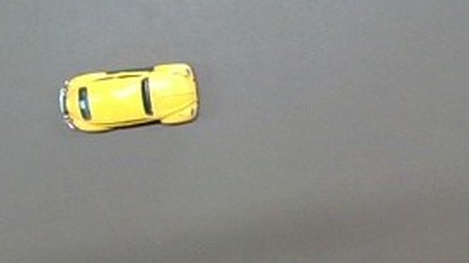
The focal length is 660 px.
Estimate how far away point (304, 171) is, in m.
0.568
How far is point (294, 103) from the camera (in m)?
0.557
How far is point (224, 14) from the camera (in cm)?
54.2
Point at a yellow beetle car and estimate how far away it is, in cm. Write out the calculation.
Position in the image: (111, 99)
Endpoints: (60, 105), (197, 91)
Apparent size = sqrt((197 - 60)^2 + (105 - 91)^2) = 138 px
True size: about 11.3 cm
Distance from the camera = focal length * true size / apparent size = 660 * 11.3 / 138 = 54.0 cm
